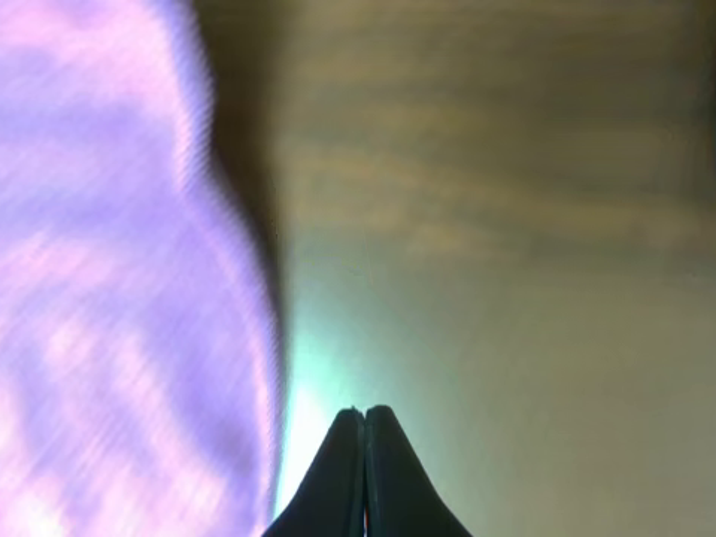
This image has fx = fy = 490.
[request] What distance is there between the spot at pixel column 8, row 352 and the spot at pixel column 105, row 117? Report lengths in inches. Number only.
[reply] 4
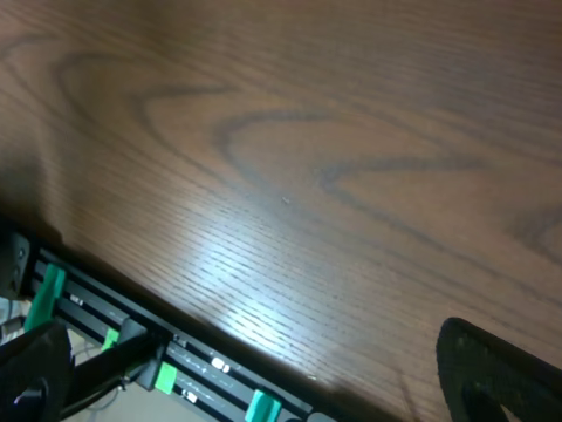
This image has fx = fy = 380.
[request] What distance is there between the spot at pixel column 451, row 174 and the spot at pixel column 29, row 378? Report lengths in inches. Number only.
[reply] 11
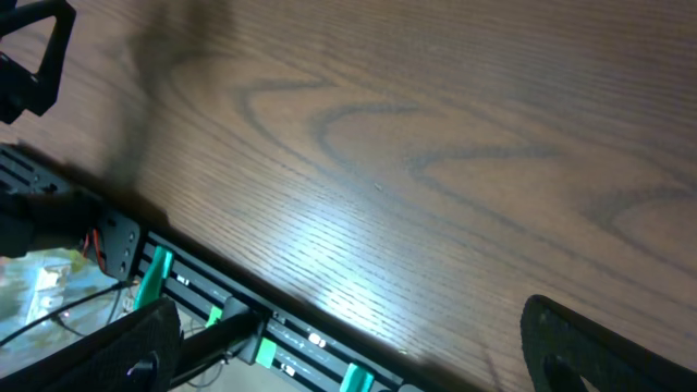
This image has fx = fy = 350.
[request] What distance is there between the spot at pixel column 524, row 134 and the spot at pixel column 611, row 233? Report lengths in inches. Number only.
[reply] 4
